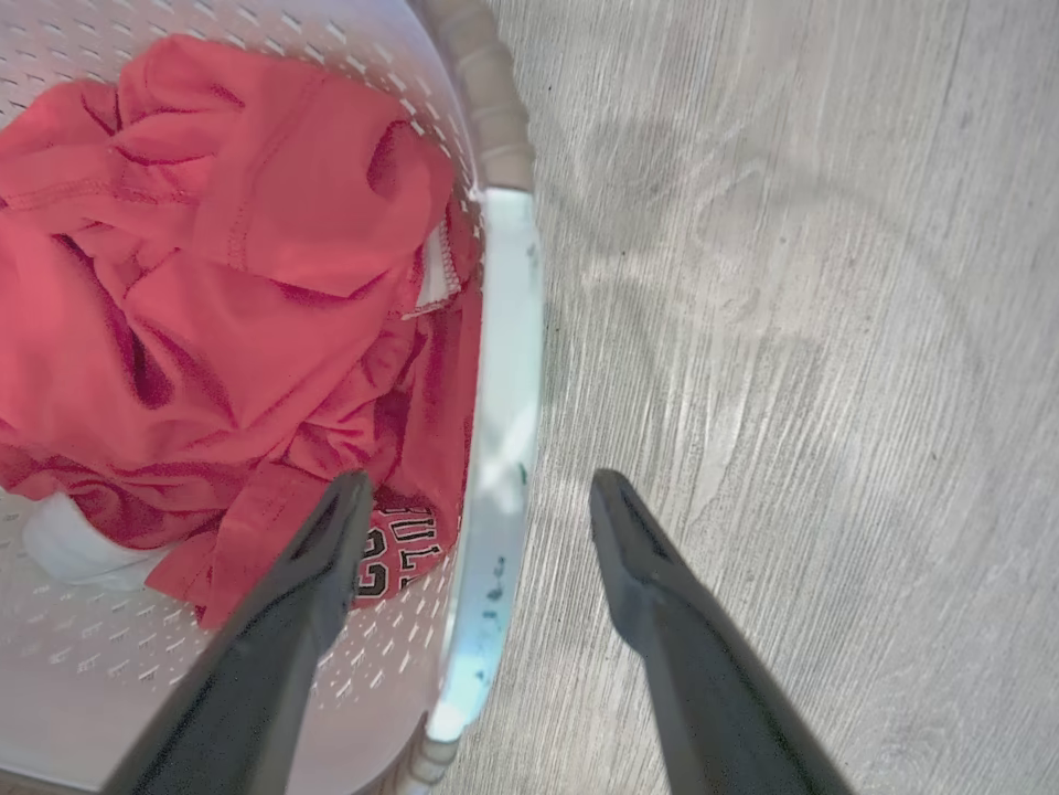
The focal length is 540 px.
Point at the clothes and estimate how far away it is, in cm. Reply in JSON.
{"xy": [210, 288], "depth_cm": 18.8}
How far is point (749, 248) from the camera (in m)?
0.262
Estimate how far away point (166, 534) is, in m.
0.230
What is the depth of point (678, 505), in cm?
28.4
